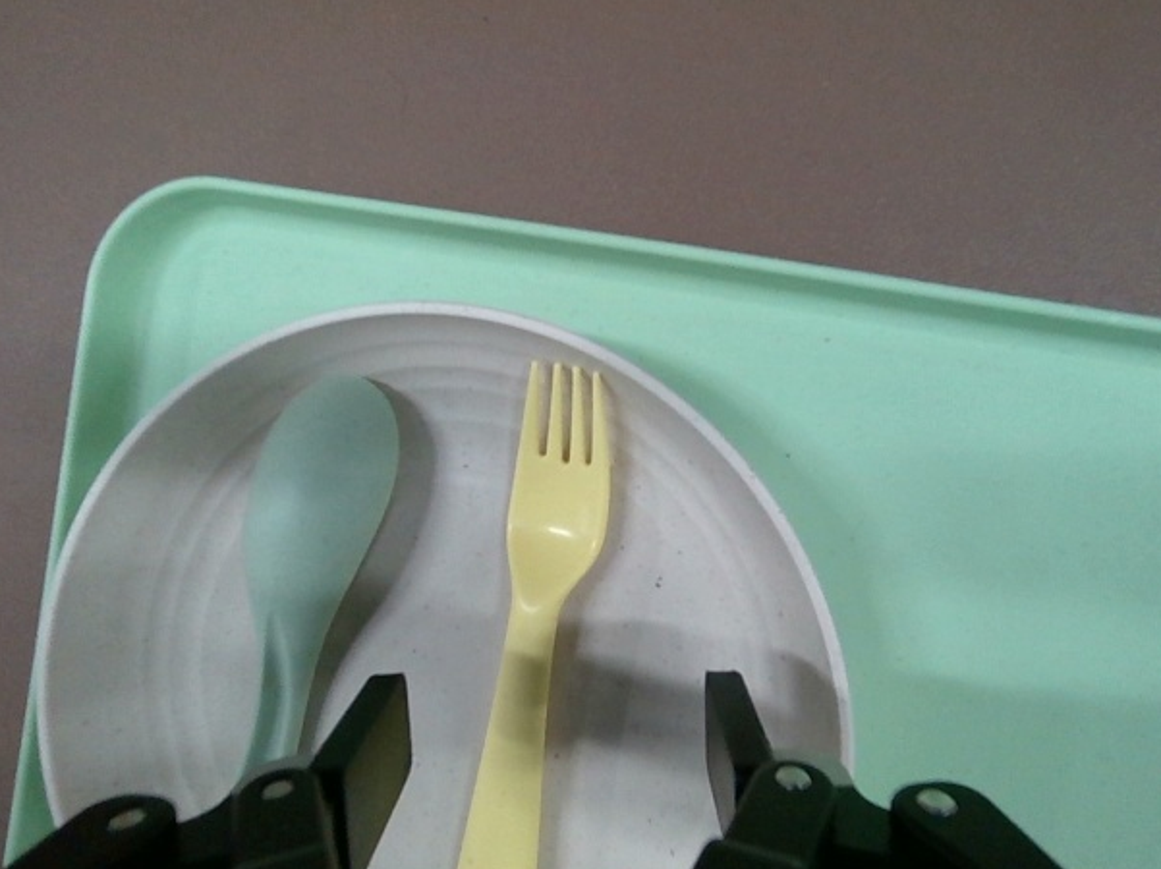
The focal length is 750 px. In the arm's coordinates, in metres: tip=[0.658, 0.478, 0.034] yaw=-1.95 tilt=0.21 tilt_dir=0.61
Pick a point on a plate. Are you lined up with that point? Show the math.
Plate: pixel (702, 584)
Going straight down, the gripper lands at: (576, 671)
Offset right in the image ≈ 0.031 m
Offset up in the image ≈ 0.022 m
Image right, in the arm's axes = (cos(yaw), sin(yaw)) = (cos(-1.95), sin(-1.95)) = (-0.370, -0.929)
Image up, in the arm's axes = (-sin(yaw), cos(yaw)) = (0.929, -0.370)
Move = offset right × image right + offset up × image up = 0.031 × (-0.370, -0.929) + 0.022 × (0.929, -0.370) = (0.009, -0.037) m
New position = tip + move = (0.658, 0.478) + (0.009, -0.037) = (0.667, 0.441) m
Distance to move = √(0.009² + (-0.037)²) = 0.038 m
Lined up (within 0.02 m)? 0.038 ≥ 0.02, so no
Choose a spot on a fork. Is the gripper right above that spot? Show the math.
Fork: pixel (559, 491)
Going straight down, the gripper lands at: (576, 671)
Offset right in the image ≈ -0.002 m
Offset up in the image ≈ 0.045 m
Image right, in the arm's axes = (cos(yaw), sin(yaw)) = (cos(-1.95), sin(-1.95)) = (-0.370, -0.929)
Image up, in the arm's axes = (-sin(yaw), cos(yaw)) = (0.929, -0.370)
Move = offset right × image right + offset up × image up = -0.002 × (-0.370, -0.929) + 0.045 × (0.929, -0.370) = (0.043, -0.015) m
New position = tip + move = (0.658, 0.478) + (0.043, -0.015) = (0.701, 0.463) m
Distance to move = √(0.043² + (-0.015)²) = 0.046 m
Lined up (within 0.02 m)? 0.046 ≥ 0.02, so no
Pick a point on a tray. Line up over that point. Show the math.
Tray: pixel (990, 466)
Going straight down, the gripper lands at: (576, 671)
Offset right in the image ≈ 0.100 m
Offset up in the image ≈ 0.049 m
Image right, in the arm's axes = (cos(yaw), sin(yaw)) = (cos(-1.95), sin(-1.95)) = (-0.370, -0.929)
Image up, in the arm's axes = (-sin(yaw), cos(yaw)) = (0.929, -0.370)
Move = offset right × image right + offset up × image up = 0.100 × (-0.370, -0.929) + 0.049 × (0.929, -0.370) = (0.009, -0.111) m
New position = tip + move = (0.658, 0.478) + (0.009, -0.111) = (0.667, 0.367) m
Distance to move = √(0.009² + (-0.111)²) = 0.111 m
Lined up already (within 0.02 m)? 0.111 ≥ 0.02, so no
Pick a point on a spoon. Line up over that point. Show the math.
Spoon: pixel (327, 458)
Going straight down, the gripper lands at: (576, 671)
Offset right in the image ≈ -0.058 m
Offset up in the image ≈ 0.054 m
Image right, in the arm's axes = (cos(yaw), sin(yaw)) = (cos(-1.95), sin(-1.95)) = (-0.370, -0.929)
Image up, in the arm's axes = (-sin(yaw), cos(yaw)) = (0.929, -0.370)
Move = offset right × image right + offset up × image up = -0.058 × (-0.370, -0.929) + 0.054 × (0.929, -0.370) = (0.072, 0.034) m
New position = tip + move = (0.658, 0.478) + (0.072, 0.034) = (0.730, 0.512) m
Distance to move = √(0.072² + 0.034²) = 0.080 m
Lined up already (within 0.02 m)? 0.080 ≥ 0.02, so no
